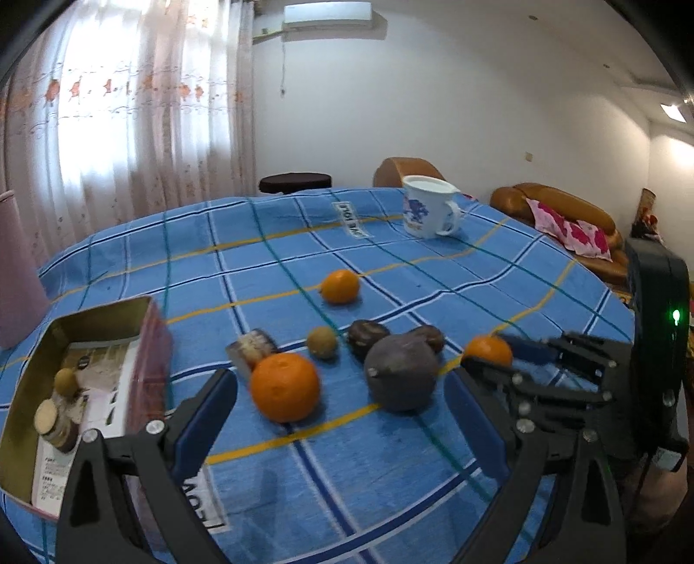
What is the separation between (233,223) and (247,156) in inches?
84.49

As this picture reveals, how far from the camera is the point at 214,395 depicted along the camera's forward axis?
0.088 metres

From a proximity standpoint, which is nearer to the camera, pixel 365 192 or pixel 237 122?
pixel 365 192

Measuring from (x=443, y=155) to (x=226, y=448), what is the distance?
2715 millimetres

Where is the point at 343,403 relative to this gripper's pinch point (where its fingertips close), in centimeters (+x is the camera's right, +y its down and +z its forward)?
(0.3, 3.9, 4.3)

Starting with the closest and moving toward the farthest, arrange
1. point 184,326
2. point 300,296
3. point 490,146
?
point 184,326 → point 300,296 → point 490,146

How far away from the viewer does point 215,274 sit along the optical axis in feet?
1.033

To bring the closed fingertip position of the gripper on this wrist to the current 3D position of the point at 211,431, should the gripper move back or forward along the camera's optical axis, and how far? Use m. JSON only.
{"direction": "back", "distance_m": 0.049}

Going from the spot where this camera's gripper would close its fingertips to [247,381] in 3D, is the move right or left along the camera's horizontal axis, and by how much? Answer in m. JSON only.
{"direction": "left", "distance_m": 0.069}

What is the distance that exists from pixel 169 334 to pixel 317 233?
0.941 ft

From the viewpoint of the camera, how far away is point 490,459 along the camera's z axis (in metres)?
0.063

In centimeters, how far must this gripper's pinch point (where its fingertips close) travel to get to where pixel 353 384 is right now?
6.6

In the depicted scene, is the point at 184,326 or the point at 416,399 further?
the point at 184,326

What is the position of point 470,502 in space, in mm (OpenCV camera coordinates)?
(77, 121, 107)

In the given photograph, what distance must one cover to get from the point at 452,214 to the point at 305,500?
1.441 ft

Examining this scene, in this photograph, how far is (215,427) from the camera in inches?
3.34

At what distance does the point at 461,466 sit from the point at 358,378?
100mm

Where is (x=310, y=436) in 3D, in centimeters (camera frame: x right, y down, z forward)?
(-1.8, 8.9, 15.1)

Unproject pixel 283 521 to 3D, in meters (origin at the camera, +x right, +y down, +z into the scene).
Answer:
(-0.030, 0.120, 0.102)

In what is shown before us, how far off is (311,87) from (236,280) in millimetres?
2480

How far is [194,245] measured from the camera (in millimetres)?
363

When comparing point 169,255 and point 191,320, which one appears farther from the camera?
point 169,255

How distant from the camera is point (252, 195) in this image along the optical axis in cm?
230.6

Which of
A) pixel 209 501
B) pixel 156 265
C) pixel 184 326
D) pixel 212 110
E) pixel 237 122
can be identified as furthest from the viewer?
pixel 237 122

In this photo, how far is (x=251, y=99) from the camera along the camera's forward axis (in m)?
1.807

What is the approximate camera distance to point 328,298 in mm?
266

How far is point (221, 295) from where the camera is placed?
10.87 inches
